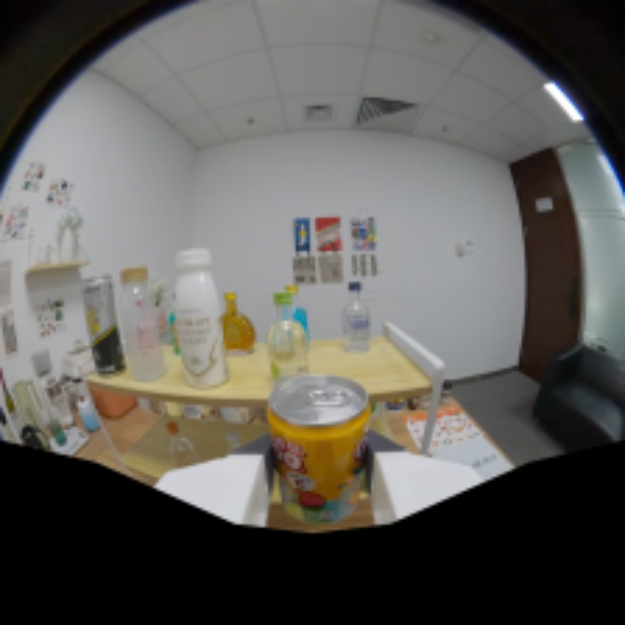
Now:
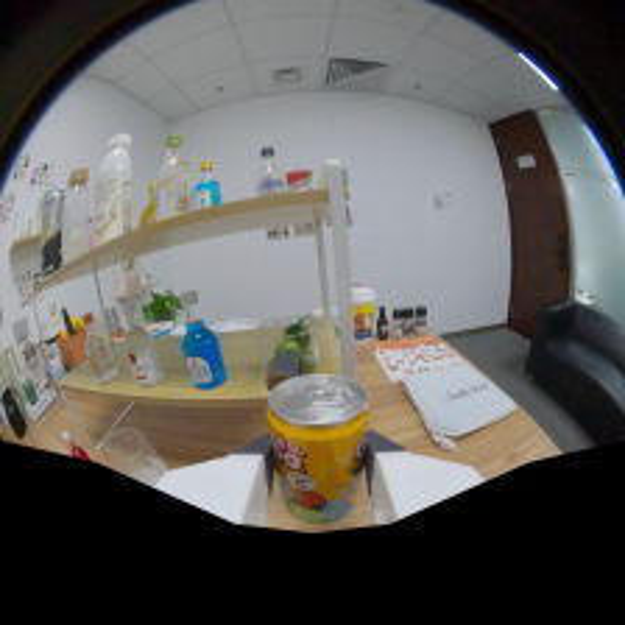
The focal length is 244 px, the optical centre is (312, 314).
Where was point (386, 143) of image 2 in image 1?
[413, 190]
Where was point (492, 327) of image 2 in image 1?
[504, 371]
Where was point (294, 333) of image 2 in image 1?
hidden
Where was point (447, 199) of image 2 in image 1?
[468, 248]
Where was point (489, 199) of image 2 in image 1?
[507, 245]
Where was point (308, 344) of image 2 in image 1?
hidden
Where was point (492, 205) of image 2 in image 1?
[510, 250]
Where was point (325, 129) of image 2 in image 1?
[354, 173]
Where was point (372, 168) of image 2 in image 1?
[398, 216]
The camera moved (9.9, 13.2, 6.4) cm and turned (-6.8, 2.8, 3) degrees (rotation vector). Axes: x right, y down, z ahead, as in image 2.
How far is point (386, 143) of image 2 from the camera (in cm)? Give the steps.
Same point in image 1: (413, 190)
Lens distortion: too large to triangulate
Estimated depth ≈ 169.2 cm
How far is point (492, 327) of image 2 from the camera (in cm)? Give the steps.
Same point in image 1: (504, 371)
Lens distortion: too large to triangulate
Estimated depth ≈ 223.2 cm
